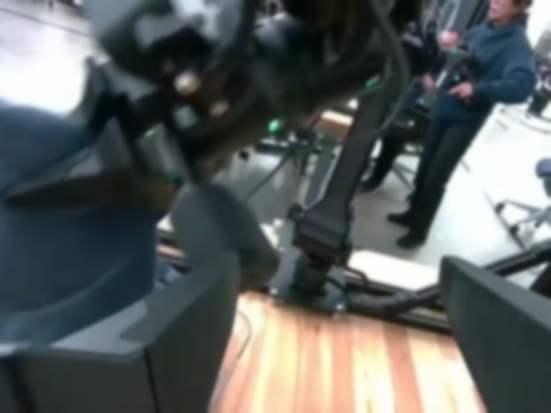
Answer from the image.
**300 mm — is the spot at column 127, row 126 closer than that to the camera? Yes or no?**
yes

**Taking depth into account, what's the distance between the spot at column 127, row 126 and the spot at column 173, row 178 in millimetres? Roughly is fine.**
34 mm

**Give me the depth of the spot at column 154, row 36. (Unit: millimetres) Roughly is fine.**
135 mm

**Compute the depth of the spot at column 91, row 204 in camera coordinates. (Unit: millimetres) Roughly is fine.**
207 mm

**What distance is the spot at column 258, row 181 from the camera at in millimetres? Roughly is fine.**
2507 mm

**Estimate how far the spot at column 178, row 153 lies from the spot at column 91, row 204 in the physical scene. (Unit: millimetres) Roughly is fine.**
61 mm

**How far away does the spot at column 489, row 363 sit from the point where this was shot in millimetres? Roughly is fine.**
79 mm

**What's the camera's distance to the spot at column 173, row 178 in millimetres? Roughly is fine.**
188 mm

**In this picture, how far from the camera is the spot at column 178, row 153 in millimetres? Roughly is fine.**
184 mm

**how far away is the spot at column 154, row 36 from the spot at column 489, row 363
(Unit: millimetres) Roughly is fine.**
143 mm

